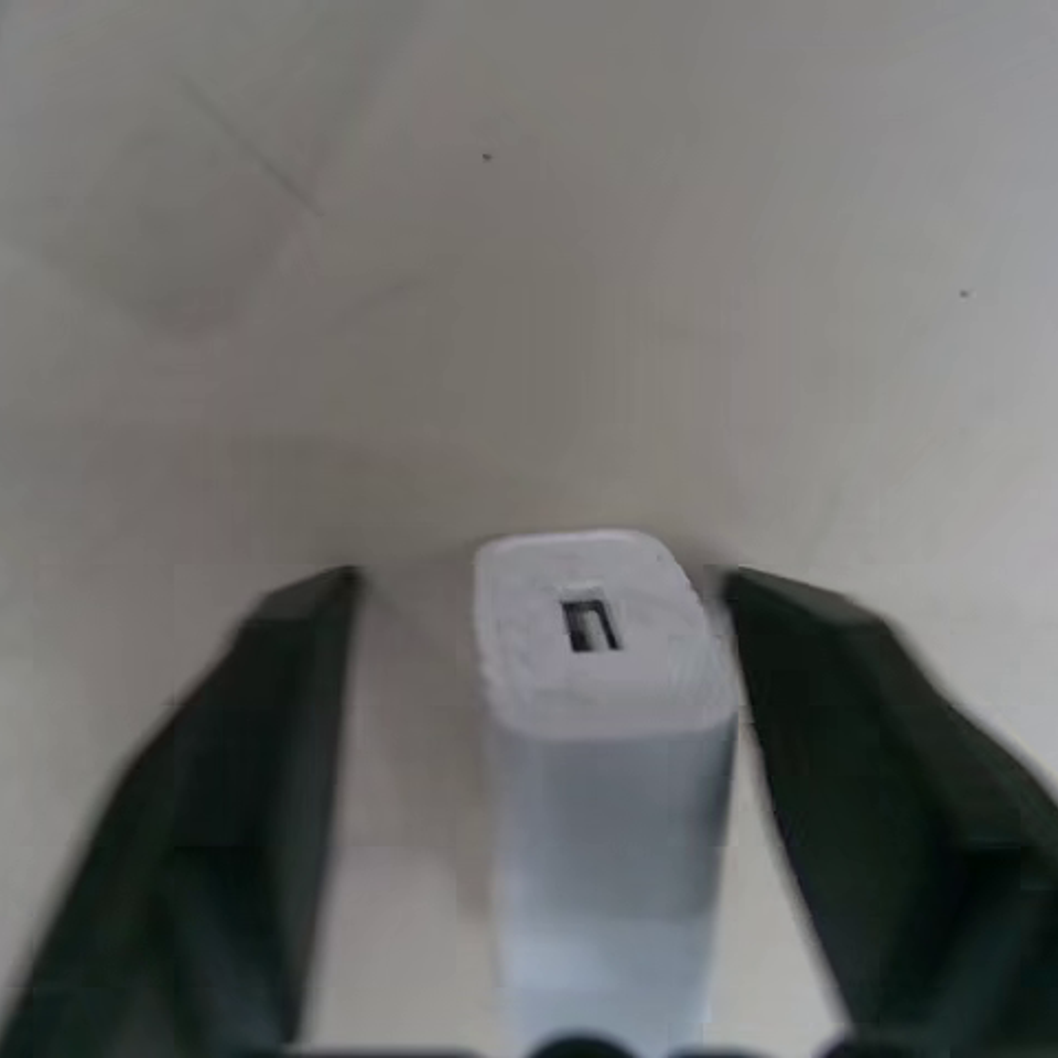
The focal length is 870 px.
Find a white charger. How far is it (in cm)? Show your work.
Location: (605, 748)
Edge pixels: (495, 803), (730, 785)
Size in pixels = √((730 − 495)² + (803 − 785)²) = 236 px
Real size ≈ 2.2 cm
Depth = focal length × real size / size in pixels = 870 × 2.2 / 236 = 8.1 cm
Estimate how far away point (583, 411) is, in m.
0.10
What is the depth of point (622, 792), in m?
0.08
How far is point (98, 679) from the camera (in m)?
0.11
